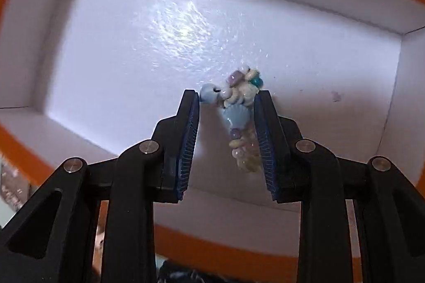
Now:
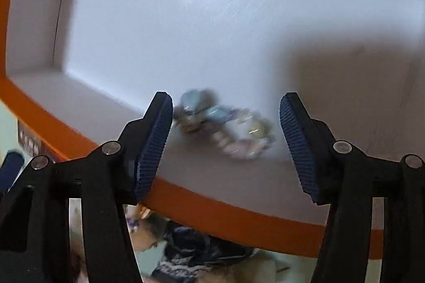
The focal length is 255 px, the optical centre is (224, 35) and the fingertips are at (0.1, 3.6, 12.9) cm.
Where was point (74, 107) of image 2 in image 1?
[60, 151]
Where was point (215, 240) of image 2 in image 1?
out of view
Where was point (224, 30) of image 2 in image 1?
[212, 82]
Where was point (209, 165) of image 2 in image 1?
[204, 210]
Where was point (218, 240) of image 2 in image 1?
[216, 281]
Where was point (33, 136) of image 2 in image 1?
[18, 177]
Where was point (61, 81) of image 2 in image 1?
[43, 124]
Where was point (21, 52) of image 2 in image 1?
[5, 88]
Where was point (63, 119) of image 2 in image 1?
[49, 160]
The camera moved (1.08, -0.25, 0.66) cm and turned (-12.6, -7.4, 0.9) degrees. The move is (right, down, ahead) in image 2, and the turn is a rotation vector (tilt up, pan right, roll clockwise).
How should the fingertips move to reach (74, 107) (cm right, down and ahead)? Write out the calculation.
Same point in image 1: (60, 151)
Lens distortion: too large to triangulate
Depth by eye ≈ 12.9 cm
Right of the camera ≈ -8.9 cm
Down from the camera ≈ 4.3 cm
Offset = (right, down, depth) - fingertips = (-8.9, 4.3, 12.9) - (0.1, 3.6, 12.9) = (-9.0, 0.7, 0.0) cm
Would the fingertips close on that exact spot? no
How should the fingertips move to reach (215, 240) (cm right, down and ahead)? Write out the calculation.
Same point in image 1: out of view, so can't triangulate
Depth by eye ≈ 12.0 cm
Right of the camera ≈ -0.5 cm
Down from the camera ≈ 12.8 cm
Offset = (right, down, depth) - fingertips = (-0.5, 12.8, 12.0) - (0.1, 3.6, 12.9) = (-0.6, 9.2, -0.9) cm
Would the fingertips close on that exact spot? no
